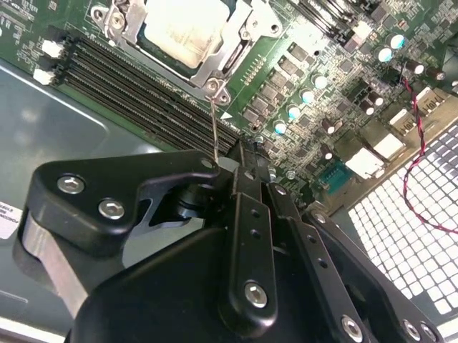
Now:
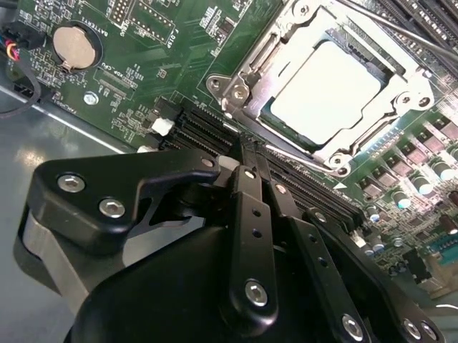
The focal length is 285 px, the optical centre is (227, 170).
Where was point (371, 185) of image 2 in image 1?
[248, 110]
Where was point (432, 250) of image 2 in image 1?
[322, 182]
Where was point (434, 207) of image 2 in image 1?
[313, 136]
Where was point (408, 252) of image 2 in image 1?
[303, 186]
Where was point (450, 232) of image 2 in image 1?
[326, 157]
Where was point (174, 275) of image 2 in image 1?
on the gripper
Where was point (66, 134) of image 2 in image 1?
out of view
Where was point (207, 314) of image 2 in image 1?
on the gripper
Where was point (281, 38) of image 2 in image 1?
out of view
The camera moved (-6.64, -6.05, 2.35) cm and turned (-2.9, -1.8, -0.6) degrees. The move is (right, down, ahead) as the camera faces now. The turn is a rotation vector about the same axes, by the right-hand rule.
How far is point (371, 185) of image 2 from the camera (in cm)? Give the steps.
Same point in image 1: (248, 110)
Lens distortion: small
With the camera's turn undone = (248, 110) rotated by (2.9, 1.8, 0.6) degrees = (258, 95)
Shift in x = 258 - 371 = -113 px
Pixels from centre = 258 - 227 = 31 px
Depth = (focal length * move right - pixels from centre * move ahead) / shift = (285 * (-6.64) - 31 * 2.35) / (-113) = (-1892.4 - 72.85) / (-113) = -1965.25 / (-113) = 17.4 cm
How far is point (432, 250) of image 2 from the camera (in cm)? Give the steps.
Same point in image 1: (322, 182)
Lens distortion: small
With the camera's turn undone = (322, 182) rotated by (2.9, 1.8, 0.6) degrees = (332, 169)
Shift in x = 332 - 432 = -100 px
Pixels from centre = 332 - 227 = 105 px
Depth = (focal length * move right - pixels from centre * move ahead) / shift = (285 * (-6.64) - 105 * 2.35) / (-100) = (-1892.4 - 246.75) / (-100) = -2139.15 / (-100) = 21.4 cm
